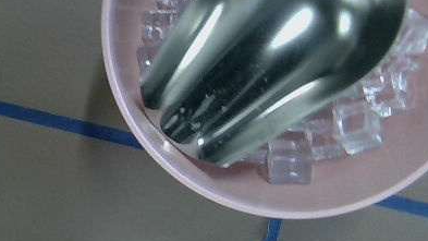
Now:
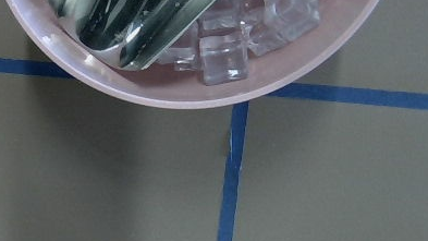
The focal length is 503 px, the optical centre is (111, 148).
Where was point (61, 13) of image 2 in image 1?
[151, 101]
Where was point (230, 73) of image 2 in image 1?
[293, 175]
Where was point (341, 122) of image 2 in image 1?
[369, 223]
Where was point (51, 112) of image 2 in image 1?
[101, 175]
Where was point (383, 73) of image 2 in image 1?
[412, 185]
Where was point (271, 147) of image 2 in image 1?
[304, 237]
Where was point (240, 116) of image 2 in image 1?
hidden
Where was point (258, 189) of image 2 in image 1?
out of view
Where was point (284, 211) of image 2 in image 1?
out of view
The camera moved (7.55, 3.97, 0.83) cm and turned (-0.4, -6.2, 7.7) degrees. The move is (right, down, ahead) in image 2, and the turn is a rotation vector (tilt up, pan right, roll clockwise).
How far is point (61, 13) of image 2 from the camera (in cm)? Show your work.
In image 1: (151, 101)
Lens distortion: small
With the camera's turn undone = (151, 101) rotated by (0.4, 6.2, -7.7) degrees = (199, 88)
Shift in x = 199 - 61 = 138 px
Pixels from centre = 199 - 111 = 88 px
Depth = (focal length * move right - pixels from centre * move ahead) / shift = (503 * 7.55 - 88 * 0.83) / 138 = (3797.65 - 73.04) / 138 = 3724.61 / 138 = 27.0 cm
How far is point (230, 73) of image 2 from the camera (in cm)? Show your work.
In image 1: (293, 175)
Lens distortion: small
With the camera's turn undone = (293, 175) rotated by (0.4, 6.2, -7.7) degrees = (359, 143)
Shift in x = 359 - 230 = 129 px
Pixels from centre = 359 - 111 = 248 px
Depth = (focal length * move right - pixels from centre * move ahead) / shift = (503 * 7.55 - 248 * 0.83) / 129 = (3797.65 - 205.84) / 129 = 3591.81 / 129 = 27.8 cm
